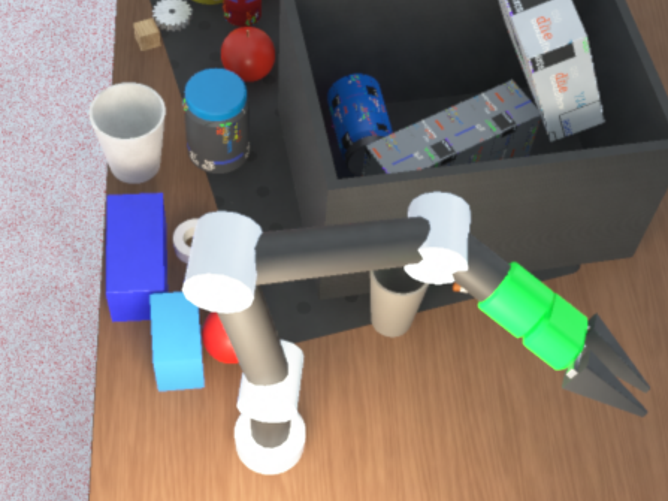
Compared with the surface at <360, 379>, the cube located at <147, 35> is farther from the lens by 24 cm.
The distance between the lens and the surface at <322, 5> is 137 cm.
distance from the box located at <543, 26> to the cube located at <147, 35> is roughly 59 cm
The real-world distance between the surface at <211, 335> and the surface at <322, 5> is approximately 42 cm.
